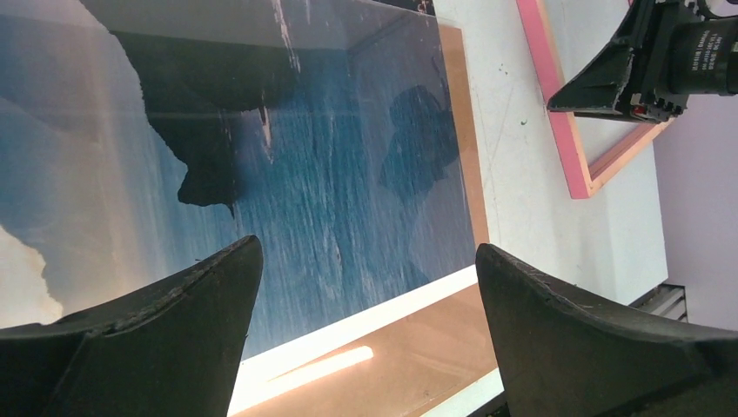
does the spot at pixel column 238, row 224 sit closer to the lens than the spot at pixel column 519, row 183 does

Yes.

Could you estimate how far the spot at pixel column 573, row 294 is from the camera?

Roughly 9.3 centimetres.

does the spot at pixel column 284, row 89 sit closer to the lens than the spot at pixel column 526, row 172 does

Yes.

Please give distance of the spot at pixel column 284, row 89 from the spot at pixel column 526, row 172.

Roughly 26.7 centimetres.

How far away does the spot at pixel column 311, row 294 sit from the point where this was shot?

Roughly 23.5 centimetres.

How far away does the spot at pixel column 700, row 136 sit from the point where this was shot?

Roughly 59.1 centimetres.

